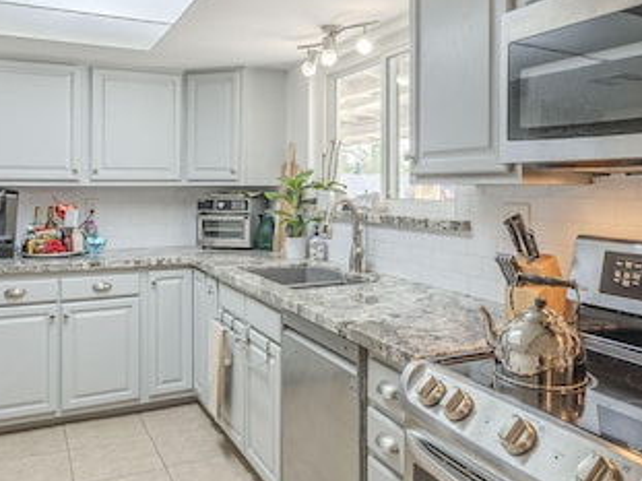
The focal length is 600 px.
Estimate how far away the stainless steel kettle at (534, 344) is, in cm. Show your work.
Edge pixels: (488, 344), (584, 345)
Physical size ≈ 20.9 cm
Apparent size = √((584 - 488)² + (345 - 344)²) = 96 px
Distance from the camera = focal length × physical size / apparent size = 600 × 20.9 / 96 = 130.6 cm
